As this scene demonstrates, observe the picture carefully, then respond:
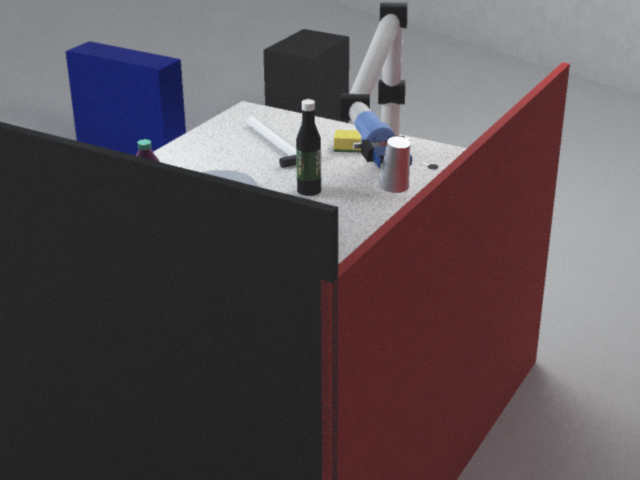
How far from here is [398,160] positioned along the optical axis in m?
2.169

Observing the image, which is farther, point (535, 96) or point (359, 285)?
point (535, 96)

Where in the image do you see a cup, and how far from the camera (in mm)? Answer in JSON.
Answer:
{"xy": [396, 166], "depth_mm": 2175}

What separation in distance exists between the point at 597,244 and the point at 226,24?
9.629 ft

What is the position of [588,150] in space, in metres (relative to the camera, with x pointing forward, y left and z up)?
(4.272, -1.097, 0.366)

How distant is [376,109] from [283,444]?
2.988 metres

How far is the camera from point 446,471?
8.035ft

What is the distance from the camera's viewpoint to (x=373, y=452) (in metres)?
1.990

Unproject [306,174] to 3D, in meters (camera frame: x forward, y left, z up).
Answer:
(2.509, 0.032, 0.157)

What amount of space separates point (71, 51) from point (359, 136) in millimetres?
1839

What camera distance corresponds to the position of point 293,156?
8.788 ft

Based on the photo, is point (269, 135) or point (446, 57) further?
point (446, 57)

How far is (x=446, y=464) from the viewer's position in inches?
95.89

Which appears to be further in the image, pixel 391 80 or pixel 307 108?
pixel 391 80

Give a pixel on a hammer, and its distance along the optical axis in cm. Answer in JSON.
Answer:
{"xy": [276, 142], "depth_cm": 277.7}

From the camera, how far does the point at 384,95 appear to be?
8.562 ft

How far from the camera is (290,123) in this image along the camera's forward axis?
9.647 feet

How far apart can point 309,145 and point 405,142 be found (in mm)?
359

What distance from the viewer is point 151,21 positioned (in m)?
5.867
